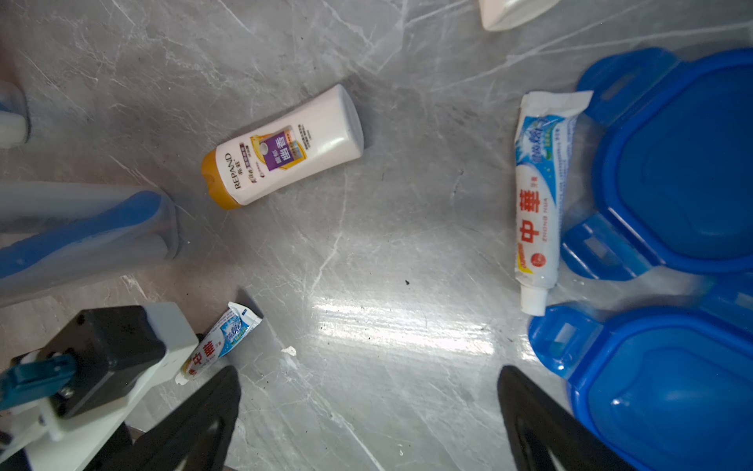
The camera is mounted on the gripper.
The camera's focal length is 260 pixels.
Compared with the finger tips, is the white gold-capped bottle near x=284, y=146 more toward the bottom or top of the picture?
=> top
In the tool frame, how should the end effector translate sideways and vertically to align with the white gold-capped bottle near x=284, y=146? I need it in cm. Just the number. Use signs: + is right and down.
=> (-5.2, -5.8)
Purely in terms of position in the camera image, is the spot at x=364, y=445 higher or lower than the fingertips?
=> lower
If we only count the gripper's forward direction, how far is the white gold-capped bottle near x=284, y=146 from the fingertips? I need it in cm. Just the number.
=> 10.0
